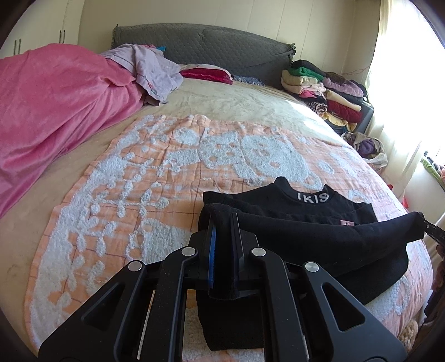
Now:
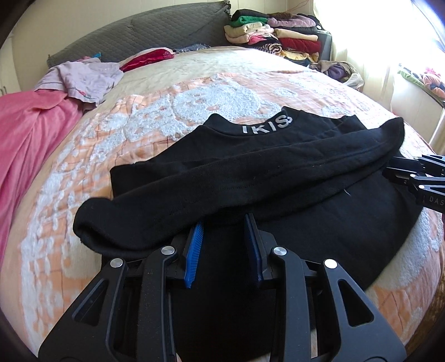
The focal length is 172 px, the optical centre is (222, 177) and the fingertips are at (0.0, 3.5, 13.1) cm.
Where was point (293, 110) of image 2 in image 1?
[330, 189]
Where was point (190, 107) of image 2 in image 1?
[256, 155]
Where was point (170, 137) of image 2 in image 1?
[245, 180]
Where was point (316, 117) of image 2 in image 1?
[344, 199]
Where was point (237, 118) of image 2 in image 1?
[292, 181]
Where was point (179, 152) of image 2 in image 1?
[256, 198]
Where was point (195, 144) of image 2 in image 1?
[268, 197]
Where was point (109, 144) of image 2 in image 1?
[183, 158]
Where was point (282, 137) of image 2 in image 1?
[321, 210]
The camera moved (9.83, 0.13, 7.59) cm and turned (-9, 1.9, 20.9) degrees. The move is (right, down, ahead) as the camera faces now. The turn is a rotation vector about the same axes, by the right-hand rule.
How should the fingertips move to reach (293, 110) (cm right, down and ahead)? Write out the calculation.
Same point in image 1: (330, 189)
Lens distortion: too large to triangulate
Depth ≈ 25.4 cm
Right of the camera ≈ 11.8 cm
Down from the camera ≈ -11.2 cm
Offset = (right, down, depth) - fingertips = (11.8, -11.2, 25.4) - (0.0, 3.5, 13.1) = (11.8, -14.7, 12.3) cm
Between the fingers? no
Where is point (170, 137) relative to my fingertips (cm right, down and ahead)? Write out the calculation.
Same point in image 1: (245, 180)
Lens distortion: small
Corrected for the turn = (245, 180) rotated by (9, -1.9, -20.9) degrees = (234, 146)
Disparity in x = 234 - 170 = 64 px
Pixels from centre = 234 - 222 = 12 px
Depth = (focal length × move right - pixels from centre × move ahead) / disparity = (172 × 9.83 - 12 × 7.59) / 64 = (1690.76 - 91.08) / 64 = 1599.68 / 64 = 25.0 cm
Right of the camera ≈ -8.0 cm
Down from the camera ≈ -6.1 cm
Offset = (right, down, depth) - fingertips = (-8.0, -6.1, 25.0) - (0.0, 3.5, 13.1) = (-8.0, -9.6, 11.9) cm
Between the fingers? no
